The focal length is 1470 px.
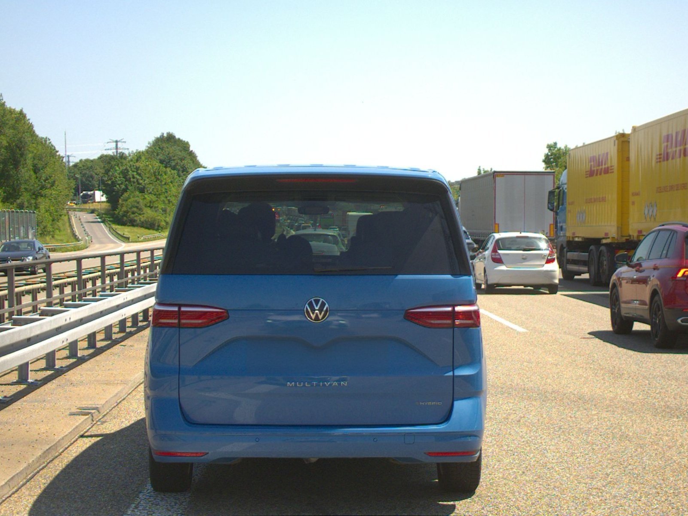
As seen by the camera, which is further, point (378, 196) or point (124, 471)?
point (124, 471)

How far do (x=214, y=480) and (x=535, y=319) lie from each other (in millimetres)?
17585

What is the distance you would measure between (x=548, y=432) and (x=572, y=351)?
741 centimetres

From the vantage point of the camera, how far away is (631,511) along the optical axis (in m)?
8.10

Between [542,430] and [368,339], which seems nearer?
[368,339]

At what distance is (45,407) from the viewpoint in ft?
39.0

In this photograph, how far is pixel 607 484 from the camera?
8.93 m

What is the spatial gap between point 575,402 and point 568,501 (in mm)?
4674

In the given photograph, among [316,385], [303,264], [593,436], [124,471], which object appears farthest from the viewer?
[593,436]

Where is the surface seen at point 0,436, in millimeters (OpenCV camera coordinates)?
(-2402, 1240, 10309)

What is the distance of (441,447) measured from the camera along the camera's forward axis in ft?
25.1

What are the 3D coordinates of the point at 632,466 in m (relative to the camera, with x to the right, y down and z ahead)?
(1.87, 1.35, 9.57)

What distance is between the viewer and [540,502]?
827cm

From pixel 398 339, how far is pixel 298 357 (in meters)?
0.54

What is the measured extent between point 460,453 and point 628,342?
12768 millimetres

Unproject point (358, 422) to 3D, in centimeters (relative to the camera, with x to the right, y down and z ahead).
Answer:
(8, 85, 771)

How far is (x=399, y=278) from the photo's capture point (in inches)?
303

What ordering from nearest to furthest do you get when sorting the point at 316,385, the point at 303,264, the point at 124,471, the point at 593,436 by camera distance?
the point at 316,385 < the point at 303,264 < the point at 124,471 < the point at 593,436

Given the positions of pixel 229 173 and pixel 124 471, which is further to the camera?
pixel 124 471

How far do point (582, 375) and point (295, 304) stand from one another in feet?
27.1

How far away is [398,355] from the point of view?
777 cm

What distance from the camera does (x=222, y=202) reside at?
7.88 metres

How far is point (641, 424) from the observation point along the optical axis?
11.6 metres
